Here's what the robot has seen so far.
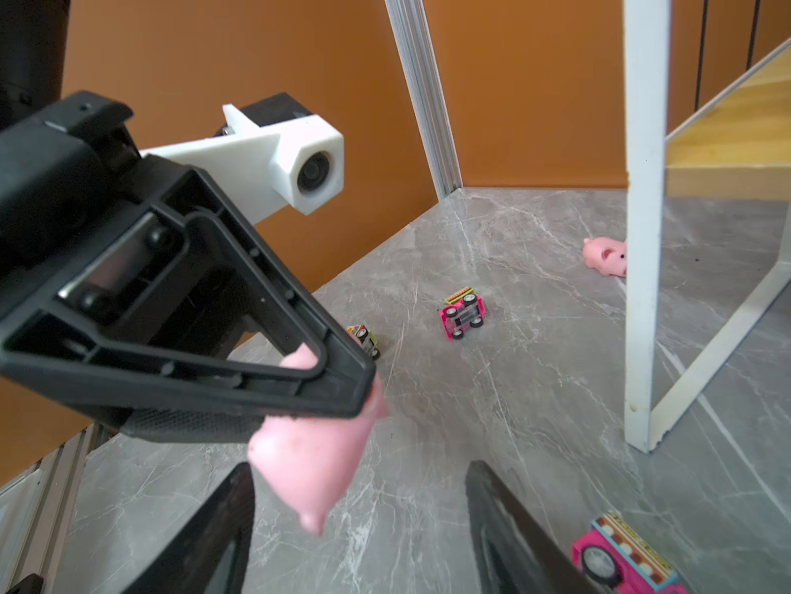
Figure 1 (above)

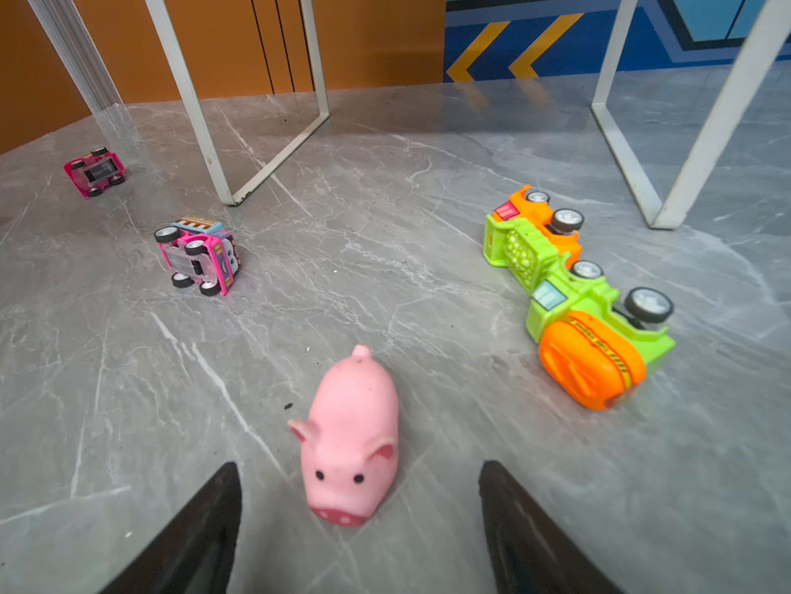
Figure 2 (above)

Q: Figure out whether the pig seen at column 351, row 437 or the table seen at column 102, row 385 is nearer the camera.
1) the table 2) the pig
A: 2) the pig
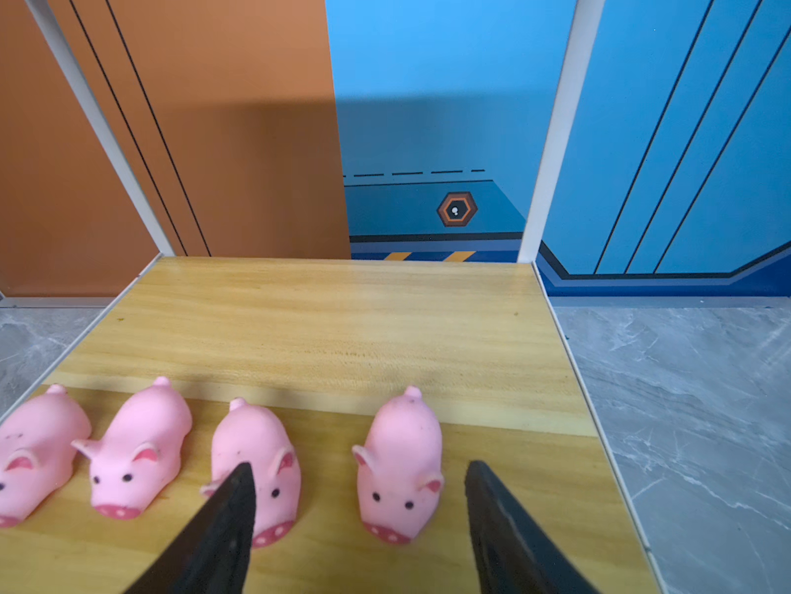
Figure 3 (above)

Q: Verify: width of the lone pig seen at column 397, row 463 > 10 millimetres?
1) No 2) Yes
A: 2) Yes
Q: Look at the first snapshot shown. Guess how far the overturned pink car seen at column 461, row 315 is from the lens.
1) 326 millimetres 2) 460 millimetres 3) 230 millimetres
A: 1) 326 millimetres
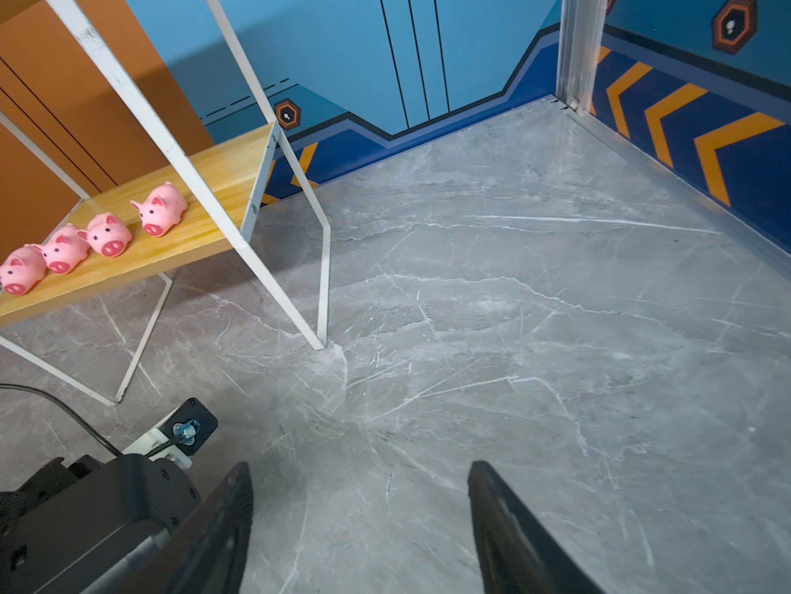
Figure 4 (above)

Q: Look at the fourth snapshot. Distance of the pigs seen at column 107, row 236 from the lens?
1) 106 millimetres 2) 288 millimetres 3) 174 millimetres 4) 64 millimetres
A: 2) 288 millimetres
